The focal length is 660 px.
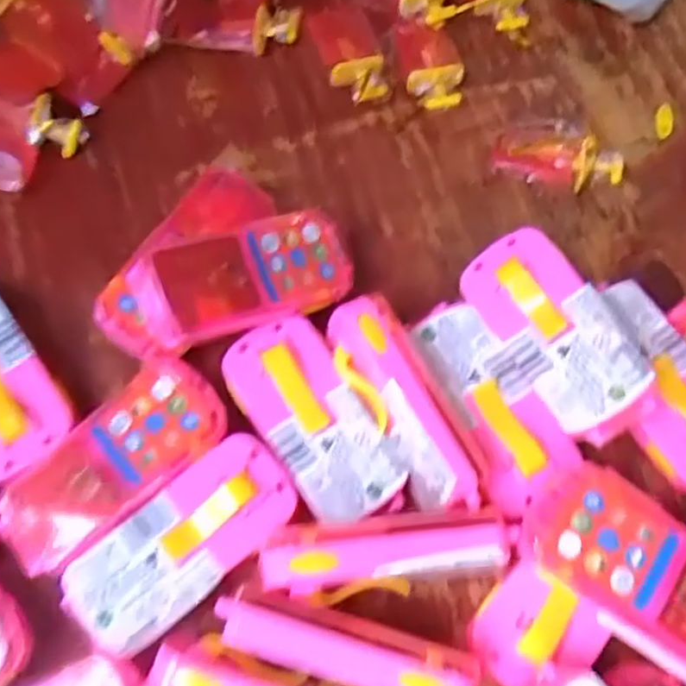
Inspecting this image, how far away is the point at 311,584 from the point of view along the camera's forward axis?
247mm

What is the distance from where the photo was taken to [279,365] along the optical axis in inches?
11.64

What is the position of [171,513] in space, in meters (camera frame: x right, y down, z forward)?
(-0.072, 0.072, 0.275)

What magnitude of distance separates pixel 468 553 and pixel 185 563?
0.115 metres

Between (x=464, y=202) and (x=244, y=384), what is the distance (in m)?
0.155

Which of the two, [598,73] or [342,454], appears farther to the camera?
[598,73]

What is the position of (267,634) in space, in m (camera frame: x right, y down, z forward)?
(-0.028, 0.108, 0.240)

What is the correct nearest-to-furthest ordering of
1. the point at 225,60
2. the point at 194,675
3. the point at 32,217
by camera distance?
the point at 194,675 < the point at 32,217 < the point at 225,60

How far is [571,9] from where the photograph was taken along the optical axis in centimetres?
39.9

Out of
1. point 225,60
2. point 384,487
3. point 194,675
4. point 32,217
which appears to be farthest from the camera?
point 225,60

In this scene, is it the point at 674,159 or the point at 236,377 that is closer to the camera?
the point at 236,377

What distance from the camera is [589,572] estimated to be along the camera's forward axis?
24.6 cm

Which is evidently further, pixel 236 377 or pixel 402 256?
pixel 402 256

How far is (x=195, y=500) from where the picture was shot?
278 millimetres

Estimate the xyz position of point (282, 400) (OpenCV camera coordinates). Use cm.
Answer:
(-2.7, 2.6, 29.4)

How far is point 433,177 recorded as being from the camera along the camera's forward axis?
0.356m

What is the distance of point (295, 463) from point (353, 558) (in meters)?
0.053

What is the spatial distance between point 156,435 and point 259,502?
0.053 meters

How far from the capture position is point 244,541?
0.889 ft

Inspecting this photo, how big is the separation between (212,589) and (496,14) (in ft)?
1.140

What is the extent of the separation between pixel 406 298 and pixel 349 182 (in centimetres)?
7.3

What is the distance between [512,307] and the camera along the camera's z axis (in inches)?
11.88

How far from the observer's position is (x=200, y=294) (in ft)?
0.910
